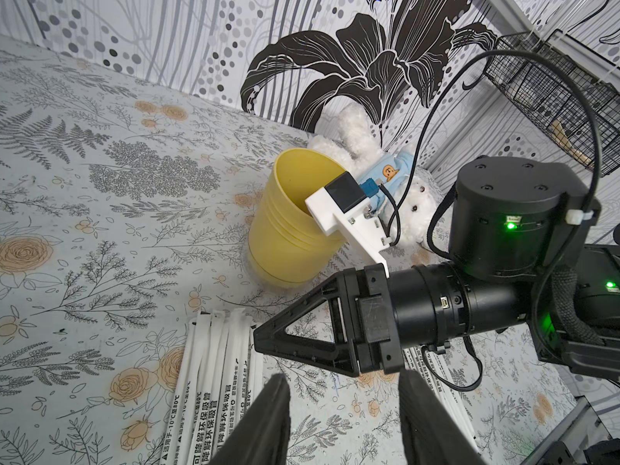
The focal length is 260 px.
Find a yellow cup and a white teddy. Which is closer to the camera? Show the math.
Yellow cup: at (291, 249), depth ≈ 28.3 cm
White teddy: at (364, 152), depth ≈ 56.9 cm
Depths: 28.3 < 56.9
Answer: yellow cup
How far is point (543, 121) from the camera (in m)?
0.666
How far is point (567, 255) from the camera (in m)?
0.161
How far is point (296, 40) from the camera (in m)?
0.535
